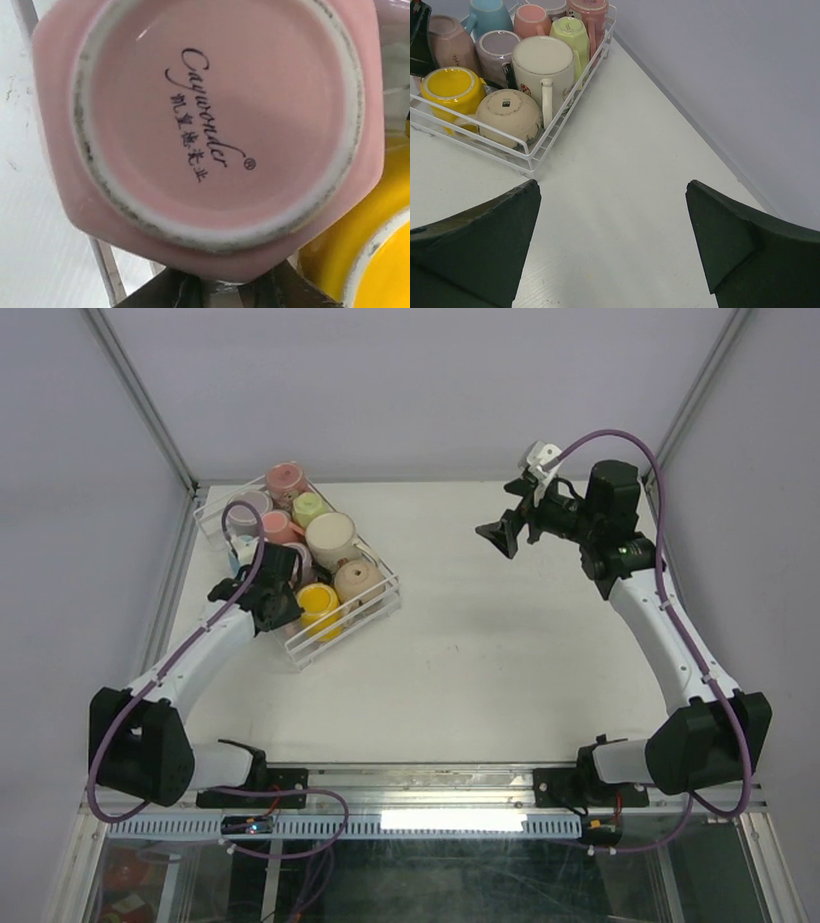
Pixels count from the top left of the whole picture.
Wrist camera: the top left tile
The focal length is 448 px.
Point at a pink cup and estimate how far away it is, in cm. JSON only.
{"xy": [211, 81], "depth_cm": 8.7}
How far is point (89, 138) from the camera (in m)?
0.082
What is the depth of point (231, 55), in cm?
8.7
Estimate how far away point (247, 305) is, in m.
0.126
